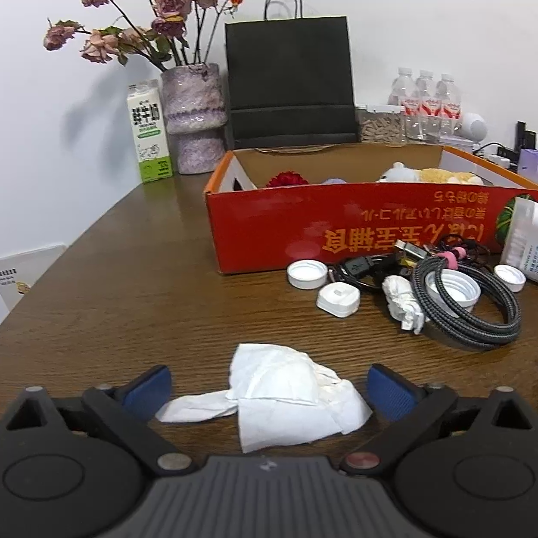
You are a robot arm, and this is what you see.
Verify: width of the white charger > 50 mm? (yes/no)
No

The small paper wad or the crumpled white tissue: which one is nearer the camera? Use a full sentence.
When the small paper wad and the crumpled white tissue are compared by distance to the camera, the closer is the crumpled white tissue.

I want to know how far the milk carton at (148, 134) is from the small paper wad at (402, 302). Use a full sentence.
Measured point to point, the milk carton and the small paper wad are 652 mm apart.

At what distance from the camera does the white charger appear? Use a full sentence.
The z-distance from the camera to the white charger is 218 mm.

